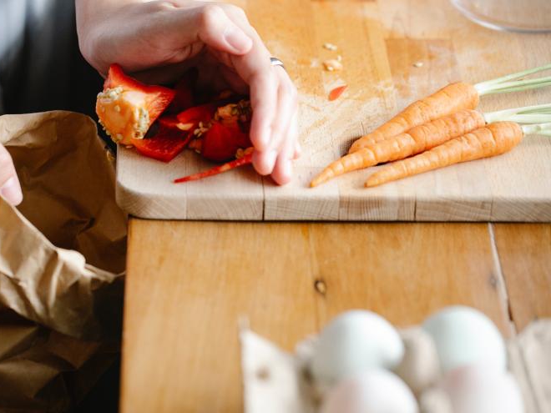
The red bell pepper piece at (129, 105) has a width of 0.05 meters.
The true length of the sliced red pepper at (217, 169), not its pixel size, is 0.05 meters.
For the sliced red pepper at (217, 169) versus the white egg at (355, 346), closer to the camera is the white egg.
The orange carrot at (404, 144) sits 0.77 meters from the camera.
